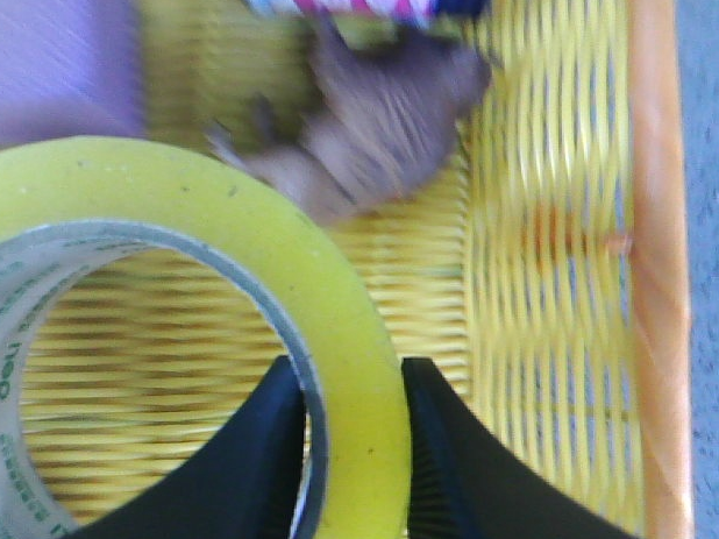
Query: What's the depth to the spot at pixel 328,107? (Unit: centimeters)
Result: ~18.8 cm
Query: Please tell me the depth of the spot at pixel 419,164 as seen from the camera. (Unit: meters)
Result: ~0.188 m
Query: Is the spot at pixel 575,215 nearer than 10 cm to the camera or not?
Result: nope
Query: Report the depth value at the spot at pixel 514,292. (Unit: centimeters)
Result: ~19.4 cm
